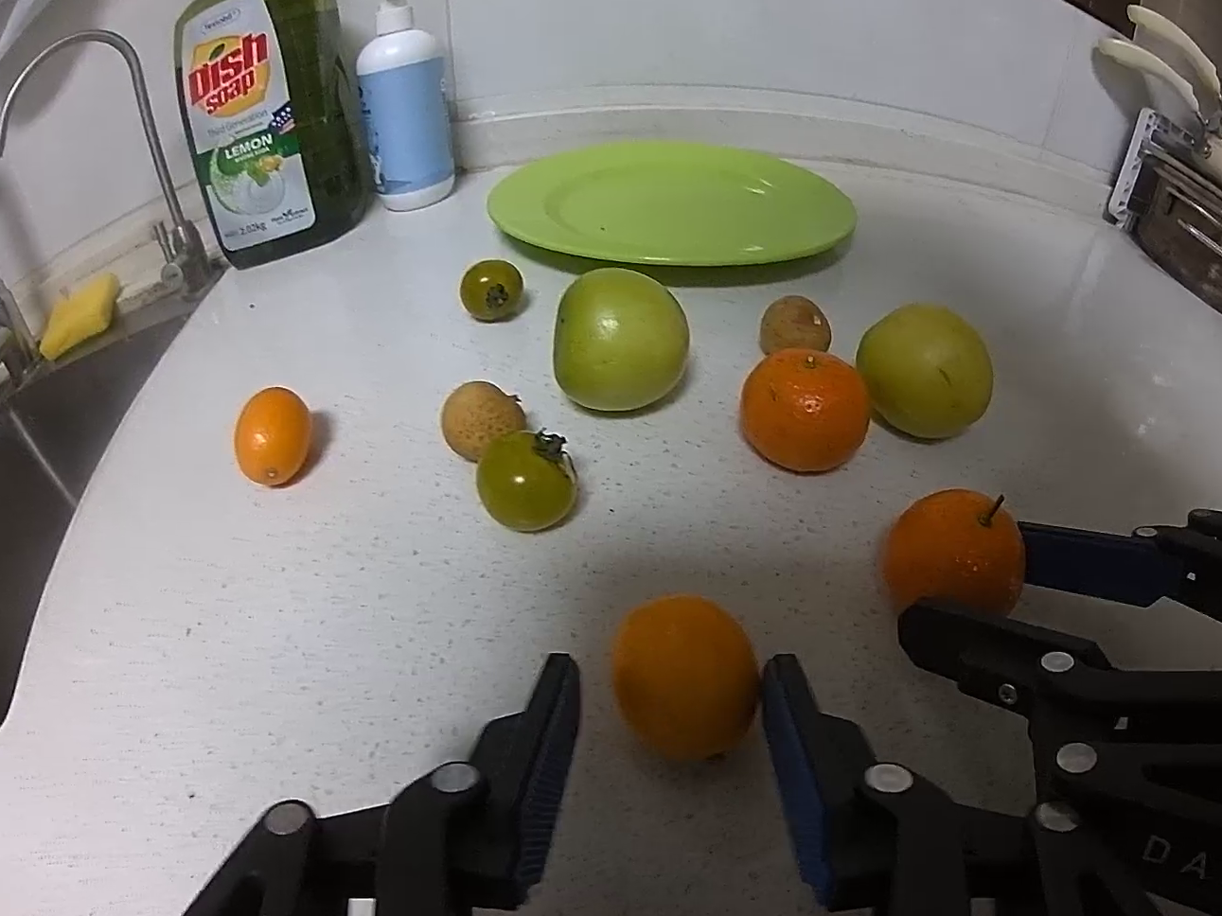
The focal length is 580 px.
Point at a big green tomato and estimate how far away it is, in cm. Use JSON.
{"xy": [621, 339], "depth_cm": 17.4}
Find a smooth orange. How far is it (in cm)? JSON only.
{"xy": [684, 677], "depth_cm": 11.2}
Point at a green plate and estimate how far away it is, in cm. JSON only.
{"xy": [526, 206], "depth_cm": 29.6}
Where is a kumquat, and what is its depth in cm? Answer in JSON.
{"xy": [273, 435], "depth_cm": 16.3}
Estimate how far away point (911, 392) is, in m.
0.18
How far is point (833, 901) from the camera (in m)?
0.06
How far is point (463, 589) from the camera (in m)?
0.16
